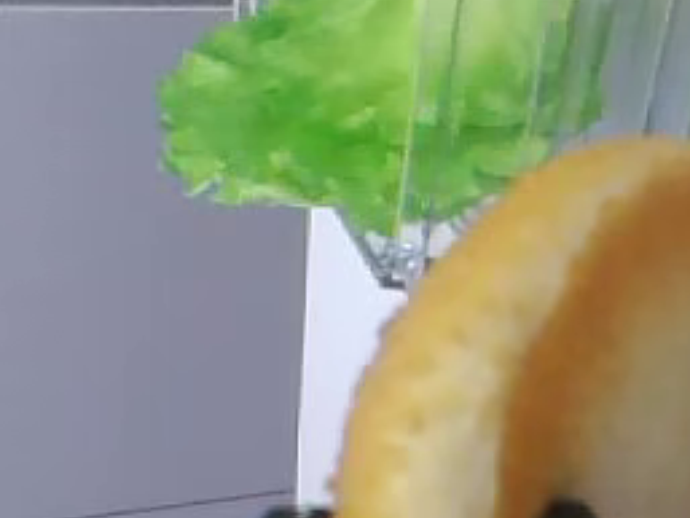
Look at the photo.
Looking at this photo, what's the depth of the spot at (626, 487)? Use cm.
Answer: 12.4 cm
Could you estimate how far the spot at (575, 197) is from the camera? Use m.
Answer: 0.119 m
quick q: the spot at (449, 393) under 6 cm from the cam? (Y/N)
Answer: N
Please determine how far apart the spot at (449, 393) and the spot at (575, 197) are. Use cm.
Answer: 2.6 cm
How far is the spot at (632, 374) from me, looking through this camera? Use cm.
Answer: 12.1 cm
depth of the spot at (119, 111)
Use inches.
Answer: 33.3 in
